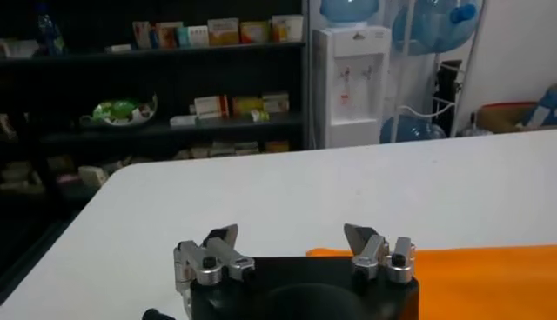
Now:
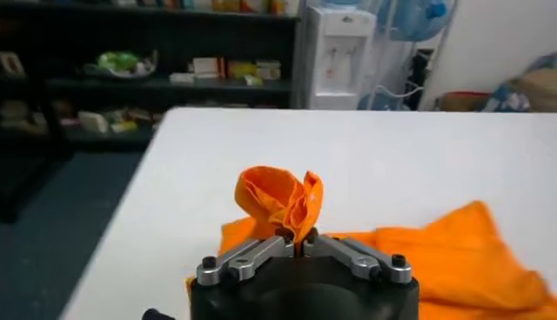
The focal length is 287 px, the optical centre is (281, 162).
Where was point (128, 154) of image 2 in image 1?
hidden
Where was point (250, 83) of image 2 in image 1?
[256, 119]
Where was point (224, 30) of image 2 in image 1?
[224, 66]
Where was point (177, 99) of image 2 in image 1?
[181, 143]
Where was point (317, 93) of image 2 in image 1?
[332, 122]
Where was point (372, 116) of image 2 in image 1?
[417, 150]
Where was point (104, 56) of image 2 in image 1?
[99, 107]
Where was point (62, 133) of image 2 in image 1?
[59, 191]
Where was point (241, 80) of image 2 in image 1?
[247, 116]
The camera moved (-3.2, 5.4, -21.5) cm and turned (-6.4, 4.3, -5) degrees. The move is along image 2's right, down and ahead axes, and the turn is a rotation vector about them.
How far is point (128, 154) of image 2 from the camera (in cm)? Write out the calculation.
Match in image 1: hidden, so can't triangulate
Depth ~ 183.7 cm
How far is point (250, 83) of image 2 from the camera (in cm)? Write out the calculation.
Match in image 1: (256, 119)
Lens distortion: small
With the camera's turn undone = (256, 119) rotated by (6.4, -4.3, 5) degrees = (239, 82)
Disparity in x = 239 - 250 = -11 px
Pixels from centre = 239 - 281 = -42 px
Depth = (focal length * move right - pixels from centre * move ahead) / disparity = (287 * (-3.2) - (-42) * (-21.5)) / (-11) = (-918.4 - 903) / (-11) = -1821.4 / (-11) = 165.6 cm
